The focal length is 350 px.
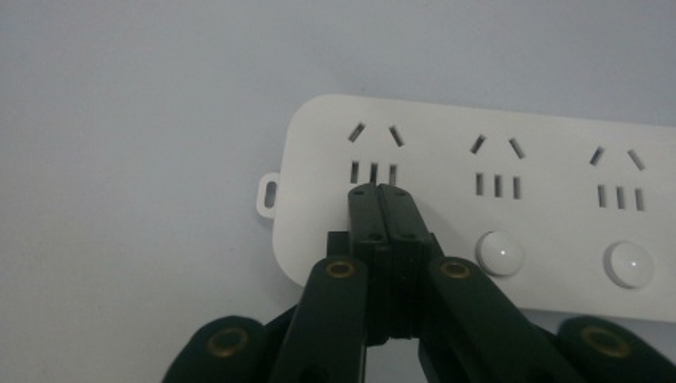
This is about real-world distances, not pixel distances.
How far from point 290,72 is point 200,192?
0.067 meters

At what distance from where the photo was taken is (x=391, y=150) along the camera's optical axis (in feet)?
0.385

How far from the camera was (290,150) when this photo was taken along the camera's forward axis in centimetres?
11.6

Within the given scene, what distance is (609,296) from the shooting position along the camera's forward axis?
10.8 centimetres

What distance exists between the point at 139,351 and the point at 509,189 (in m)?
0.145

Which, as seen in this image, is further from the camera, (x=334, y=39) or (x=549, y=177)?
(x=334, y=39)

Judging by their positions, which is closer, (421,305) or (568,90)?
(421,305)

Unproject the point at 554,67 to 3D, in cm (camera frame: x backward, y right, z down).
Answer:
(-16.4, 10.3, -5.9)

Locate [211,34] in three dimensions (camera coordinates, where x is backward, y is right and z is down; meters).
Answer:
(-0.163, -0.059, -0.074)

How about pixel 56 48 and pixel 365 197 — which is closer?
pixel 365 197

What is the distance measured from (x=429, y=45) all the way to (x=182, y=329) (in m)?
0.164

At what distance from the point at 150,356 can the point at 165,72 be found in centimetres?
11.9

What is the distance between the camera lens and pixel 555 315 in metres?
0.114

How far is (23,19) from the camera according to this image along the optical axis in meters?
0.162

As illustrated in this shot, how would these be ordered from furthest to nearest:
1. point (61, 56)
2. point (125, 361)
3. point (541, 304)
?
point (61, 56)
point (125, 361)
point (541, 304)

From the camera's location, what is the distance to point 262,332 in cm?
5.8

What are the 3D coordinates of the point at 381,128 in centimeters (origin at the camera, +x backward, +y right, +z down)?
(-11.9, 1.5, -2.2)

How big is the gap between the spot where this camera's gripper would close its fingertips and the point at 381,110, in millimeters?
36

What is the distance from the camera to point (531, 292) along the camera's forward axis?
0.352ft

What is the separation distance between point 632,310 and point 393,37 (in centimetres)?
14.1

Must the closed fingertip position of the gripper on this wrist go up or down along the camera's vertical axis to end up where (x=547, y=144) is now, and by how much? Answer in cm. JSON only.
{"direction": "up", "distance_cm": 2.3}

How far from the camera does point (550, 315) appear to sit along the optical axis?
0.114 m

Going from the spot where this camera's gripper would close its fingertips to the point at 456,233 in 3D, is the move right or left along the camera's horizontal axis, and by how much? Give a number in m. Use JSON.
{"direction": "right", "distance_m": 0.029}

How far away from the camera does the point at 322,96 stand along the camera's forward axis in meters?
0.122

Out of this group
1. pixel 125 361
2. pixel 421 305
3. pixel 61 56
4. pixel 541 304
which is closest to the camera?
pixel 421 305

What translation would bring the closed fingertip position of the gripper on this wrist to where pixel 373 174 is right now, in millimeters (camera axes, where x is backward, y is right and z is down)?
(-4, 3, -12)

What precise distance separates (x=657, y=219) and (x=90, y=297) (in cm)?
20.5
